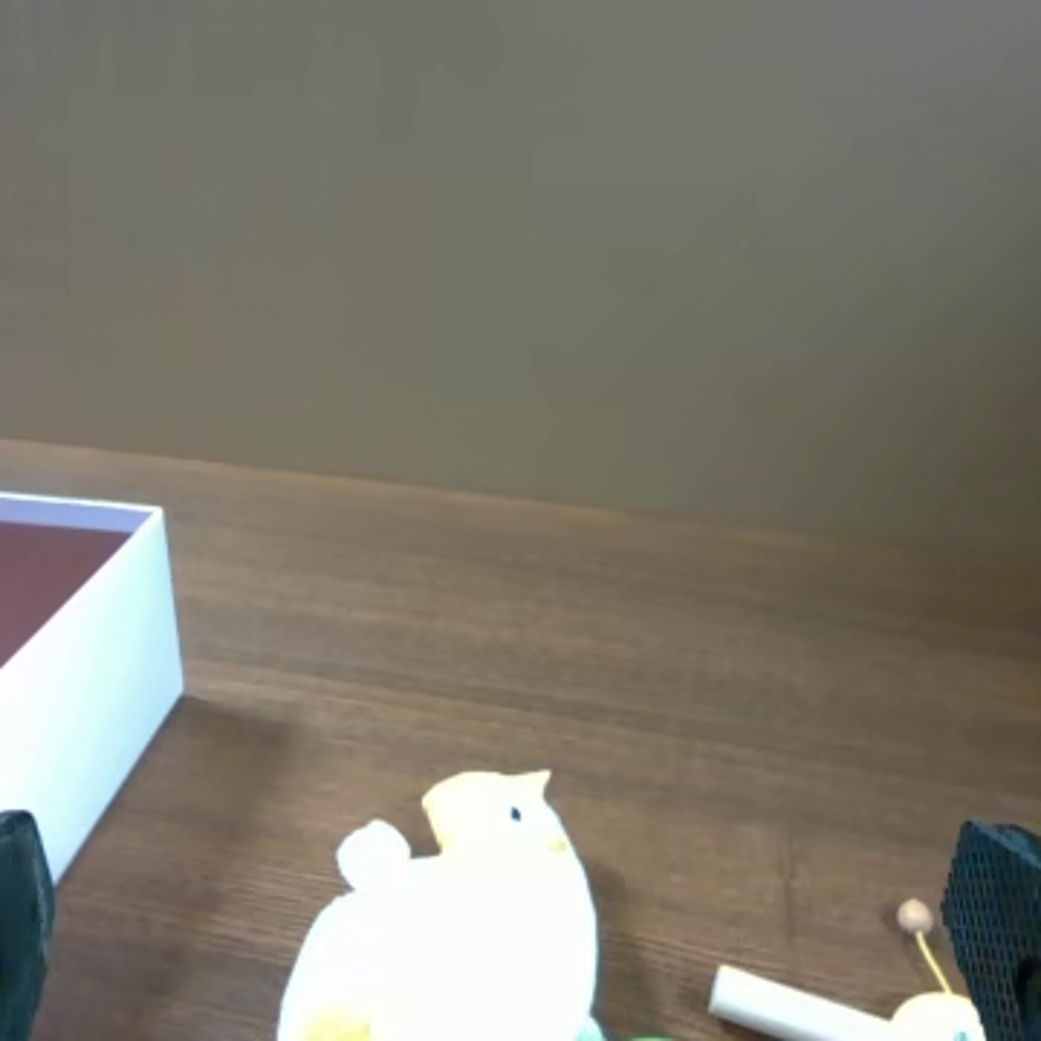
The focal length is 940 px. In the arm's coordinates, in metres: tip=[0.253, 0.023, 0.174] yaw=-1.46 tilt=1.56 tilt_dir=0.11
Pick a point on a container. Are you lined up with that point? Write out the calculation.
Container: at (41, 724)
Going straight down, the gripper lands: below the picture
Gap right in the picture ~ -0.147 m
Gap up in the picture ~ 0.169 m
Picture right, in the arm's axes = (cos(yaw), sin(yaw)) = (cos(-1.46), sin(-1.46)) = (0.111, -0.994)
Picture up, in the arm's axes = (-sin(yaw), cos(yaw)) = (0.994, 0.111)
Move = gap right * picture right + gap up * picture up = -0.147 * (0.111, -0.994) + 0.169 * (0.994, 0.111) = (0.152, 0.165) m
Target = tip + move = (0.253, 0.023) + (0.152, 0.165) = (0.405, 0.188) m
Distance to move = sqrt(0.152**2 + 0.165**2) = 0.224 m
Lined up (within 0.02 m)? 0.224 >= 0.02, so no
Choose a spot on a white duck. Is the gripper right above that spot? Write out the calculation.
White duck: at (475, 871)
Going straight down, the gripper lands: below the picture
Gap right in the picture ~ -0.005 m
Gap up in the picture ~ 0.127 m
Picture right, in the arm's axes = (cos(yaw), sin(yaw)) = (cos(-1.46), sin(-1.46)) = (0.111, -0.994)
Picture up, in the arm's axes = (-sin(yaw), cos(yaw)) = (0.994, 0.111)
Move = gap right * picture right + gap up * picture up = -0.005 * (0.111, -0.994) + 0.127 * (0.994, 0.111) = (0.126, 0.019) m
Target = tip + move = (0.253, 0.023) + (0.126, 0.019) = (0.379, 0.042) m
Distance to move = sqrt(0.126**2 + 0.019**2) = 0.127 m
Lined up (within 0.02 m)? 0.127 >= 0.02, so no
